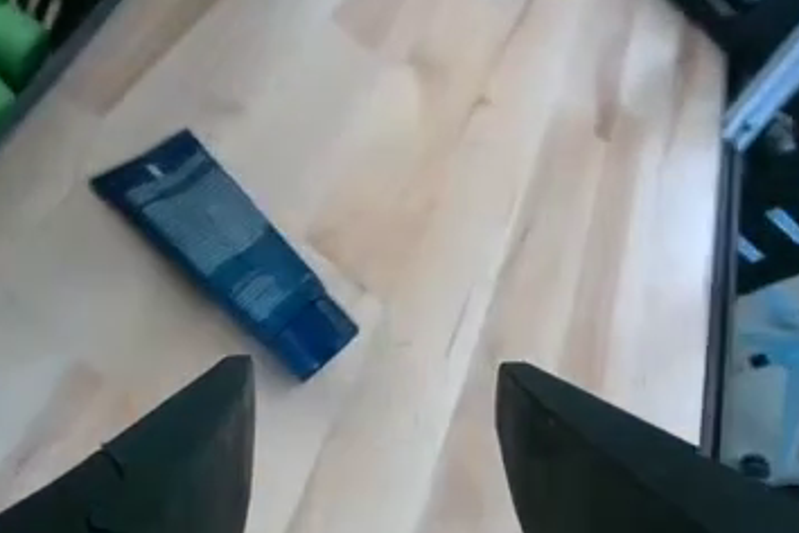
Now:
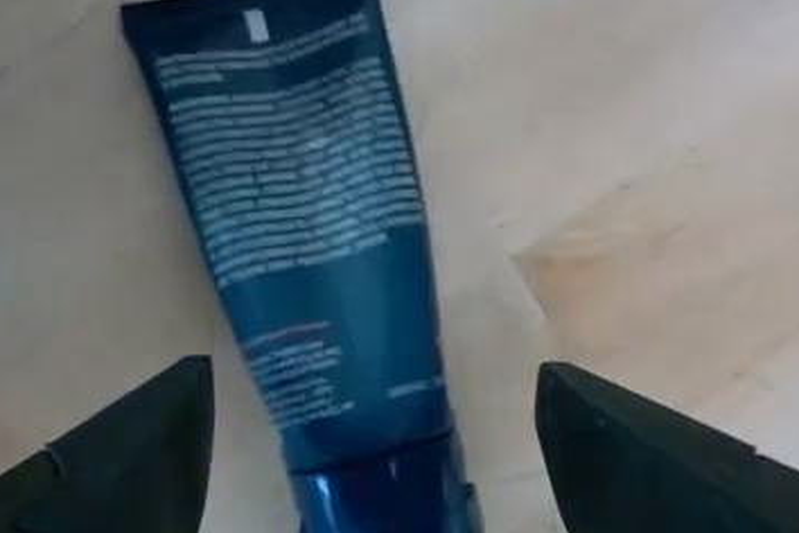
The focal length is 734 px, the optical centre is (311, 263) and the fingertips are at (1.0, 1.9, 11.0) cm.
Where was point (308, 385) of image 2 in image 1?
[268, 291]
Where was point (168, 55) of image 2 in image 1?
[128, 190]
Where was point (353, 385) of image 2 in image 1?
[285, 285]
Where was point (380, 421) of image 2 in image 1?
[306, 293]
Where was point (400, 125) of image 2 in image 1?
[240, 191]
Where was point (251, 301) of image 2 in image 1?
[225, 274]
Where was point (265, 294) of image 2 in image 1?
[229, 269]
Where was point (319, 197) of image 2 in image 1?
[227, 226]
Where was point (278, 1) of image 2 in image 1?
[158, 158]
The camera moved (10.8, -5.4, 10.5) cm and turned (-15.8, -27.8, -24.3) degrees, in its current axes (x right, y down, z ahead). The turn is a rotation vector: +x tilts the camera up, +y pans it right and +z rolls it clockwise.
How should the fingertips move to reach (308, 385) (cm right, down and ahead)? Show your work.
Same point in image 1: (268, 291)
Lens distortion: small
With the camera's turn undone = (268, 291) rotated by (15.8, 27.8, 24.3) degrees = (678, 140)
Disparity in x = 678 − 308 = 370 px
Pixels from centre = 678 − 311 = 367 px
Depth = (focal length × move right − pixels from centre × move ahead) ÷ disparity = (734 × 10.8 − 367 × 10.5) ÷ 370 = (7927.2 − 3853.5) ÷ 370 = 4073.7 ÷ 370 = 11.0 cm
Right of the camera = (x − centre x) × depth ÷ focal length = (308 − 311) × 11.0 ÷ 734 = 0.0 cm
Down from the camera = (y − centre y) × depth ÷ focal length = (385 − 263) × 11.0 ÷ 734 = 1.8 cm
Offset = (right, down, depth) − fingertips = (0.0, 1.8, 11.0) − (1.0, 1.9, 11.0) = (-1.0, -0.1, 0.0) cm
Between the fingers? yes
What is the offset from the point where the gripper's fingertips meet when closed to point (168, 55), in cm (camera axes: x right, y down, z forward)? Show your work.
Same point in image 1: (128, 190)
Lens distortion: small
With the camera's turn undone = (128, 190) rotated by (15.8, 27.8, 24.3) degrees = (581, -23)
Disparity in x = 581 − 168 = 413 px
Pixels from centre = 581 − 311 = 270 px
Depth = (focal length × move right − pixels from centre × move ahead) ÷ disparity = (734 × 10.8 − 270 × 10.5) ÷ 413 = (7927.2 − 2835) ÷ 413 = 5092.2 ÷ 413 = 12.3 cm
Right of the camera = (x − centre x) × depth ÷ focal length = (168 − 311) × 12.3 ÷ 734 = -2.4 cm
Down from the camera = (y − centre y) × depth ÷ focal length = (55 − 263) × 12.3 ÷ 734 = -3.5 cm
Offset = (right, down, depth) − fingertips = (-2.4, -3.5, 12.3) − (1.0, 1.9, 11.0) = (-3.4, -5.4, 1.3) cm
Between the fingers? no
